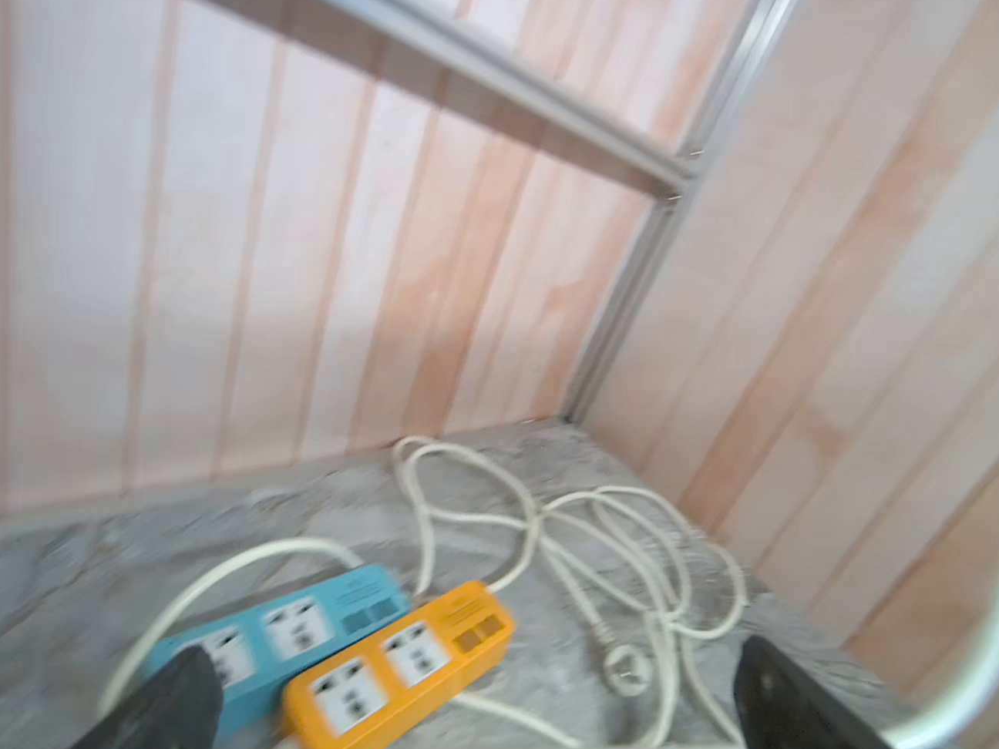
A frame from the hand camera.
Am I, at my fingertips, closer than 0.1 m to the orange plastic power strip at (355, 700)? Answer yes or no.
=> No
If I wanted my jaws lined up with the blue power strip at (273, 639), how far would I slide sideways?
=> 0.125 m to the left
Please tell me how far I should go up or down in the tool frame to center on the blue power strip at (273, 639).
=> 0.192 m down
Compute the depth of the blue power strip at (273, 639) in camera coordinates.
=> 0.316 m
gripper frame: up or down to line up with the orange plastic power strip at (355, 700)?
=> Down
